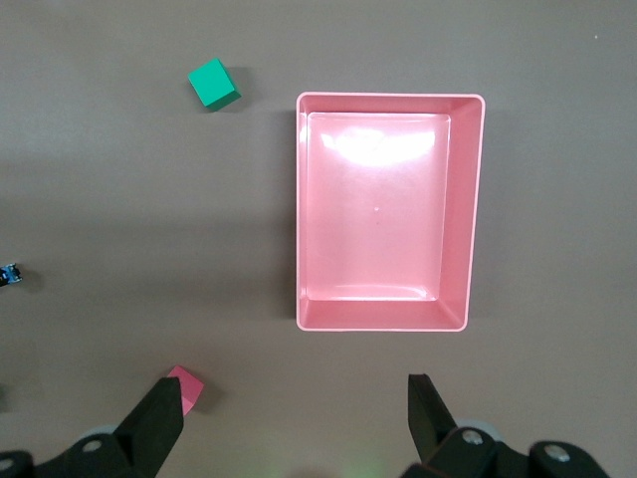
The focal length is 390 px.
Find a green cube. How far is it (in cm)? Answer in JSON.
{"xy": [215, 89], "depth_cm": 53.3}
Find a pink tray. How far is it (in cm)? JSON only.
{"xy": [388, 163], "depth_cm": 59.5}
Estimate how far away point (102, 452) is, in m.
0.100
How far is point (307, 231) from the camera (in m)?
0.616
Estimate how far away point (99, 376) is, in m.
0.668
